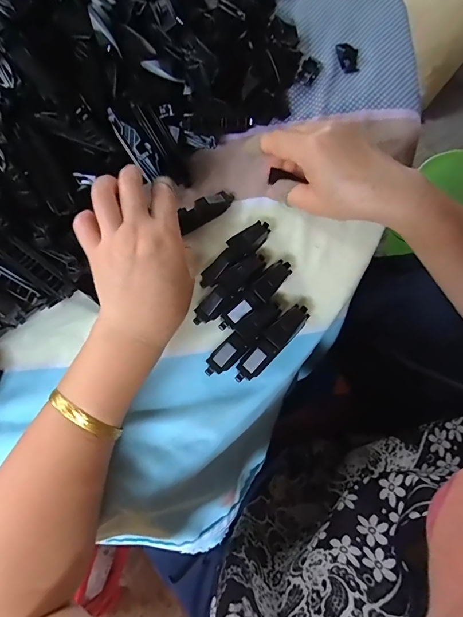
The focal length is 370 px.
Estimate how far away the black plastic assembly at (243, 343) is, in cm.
29.6
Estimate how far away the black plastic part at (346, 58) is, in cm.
40.3
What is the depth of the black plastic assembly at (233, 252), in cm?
32.0
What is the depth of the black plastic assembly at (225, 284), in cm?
31.0
